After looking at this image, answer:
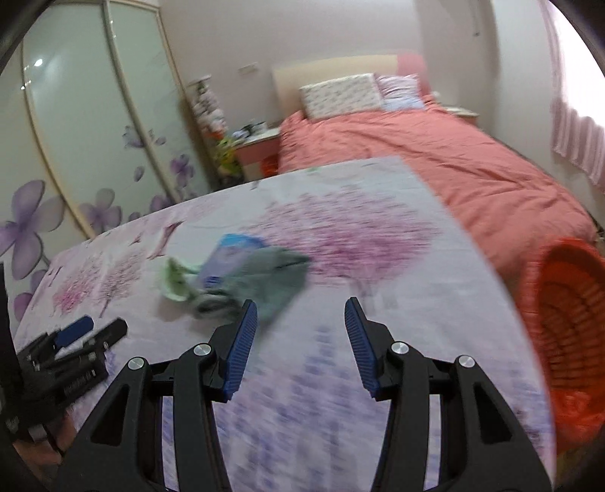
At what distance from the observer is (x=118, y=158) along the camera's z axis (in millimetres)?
991

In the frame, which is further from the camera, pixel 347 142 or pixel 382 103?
pixel 382 103

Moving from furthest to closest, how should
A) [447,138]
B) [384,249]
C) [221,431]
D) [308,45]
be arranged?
[308,45] → [447,138] → [384,249] → [221,431]

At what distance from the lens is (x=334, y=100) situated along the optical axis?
164.6 cm

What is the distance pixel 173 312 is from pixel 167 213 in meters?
0.288

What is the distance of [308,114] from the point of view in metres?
1.689

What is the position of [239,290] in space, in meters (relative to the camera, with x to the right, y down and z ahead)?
(-0.051, 0.035, 0.181)

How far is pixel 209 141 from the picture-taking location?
1965 millimetres

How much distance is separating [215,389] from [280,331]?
0.434 feet

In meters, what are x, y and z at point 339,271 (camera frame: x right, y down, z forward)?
(0.036, 0.025, 0.226)

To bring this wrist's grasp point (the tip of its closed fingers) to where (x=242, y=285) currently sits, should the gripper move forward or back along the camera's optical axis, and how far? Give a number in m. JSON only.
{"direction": "forward", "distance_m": 0.055}

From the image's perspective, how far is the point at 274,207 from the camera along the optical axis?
0.341 m

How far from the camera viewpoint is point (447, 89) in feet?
5.602

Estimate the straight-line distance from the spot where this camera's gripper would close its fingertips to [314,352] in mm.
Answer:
63

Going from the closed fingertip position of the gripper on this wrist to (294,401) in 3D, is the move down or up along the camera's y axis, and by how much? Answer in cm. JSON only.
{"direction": "down", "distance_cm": 7.8}

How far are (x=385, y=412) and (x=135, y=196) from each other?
61.13 inches

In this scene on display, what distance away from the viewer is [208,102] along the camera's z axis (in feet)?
5.440

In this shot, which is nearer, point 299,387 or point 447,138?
point 299,387

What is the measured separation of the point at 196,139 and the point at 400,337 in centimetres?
241.0

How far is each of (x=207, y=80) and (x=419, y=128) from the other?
5.998 feet

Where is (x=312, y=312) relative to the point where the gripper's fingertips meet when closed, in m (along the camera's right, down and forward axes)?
(0.007, 0.021, 0.069)

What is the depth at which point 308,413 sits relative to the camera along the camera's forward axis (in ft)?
0.450

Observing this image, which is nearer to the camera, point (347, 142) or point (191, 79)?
point (347, 142)

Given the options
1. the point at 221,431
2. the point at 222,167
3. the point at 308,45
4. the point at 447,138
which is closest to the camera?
the point at 221,431

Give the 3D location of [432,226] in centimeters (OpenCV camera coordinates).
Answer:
(15.0, -2.2, 24.1)

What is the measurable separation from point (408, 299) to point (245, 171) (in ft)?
6.597

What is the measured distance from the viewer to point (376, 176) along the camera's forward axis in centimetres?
34.9
